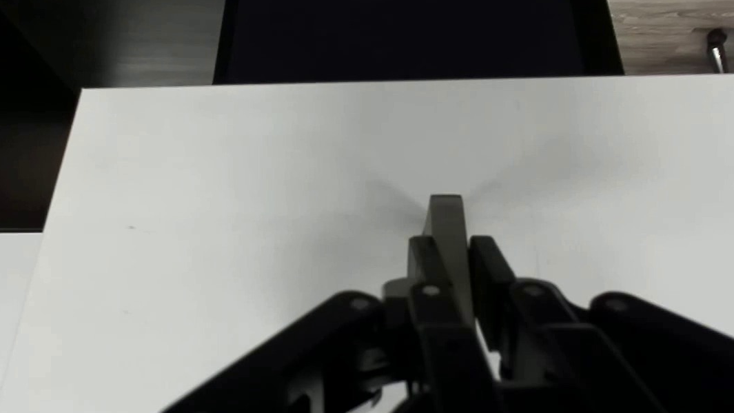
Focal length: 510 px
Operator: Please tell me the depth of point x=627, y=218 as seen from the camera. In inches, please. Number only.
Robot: 8.6
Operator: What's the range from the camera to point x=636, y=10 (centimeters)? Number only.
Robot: 188.6
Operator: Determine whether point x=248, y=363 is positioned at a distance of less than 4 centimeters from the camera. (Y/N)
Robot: N
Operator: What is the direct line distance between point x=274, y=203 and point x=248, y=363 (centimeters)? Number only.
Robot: 12.4
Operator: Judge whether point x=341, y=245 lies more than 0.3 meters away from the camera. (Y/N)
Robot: N
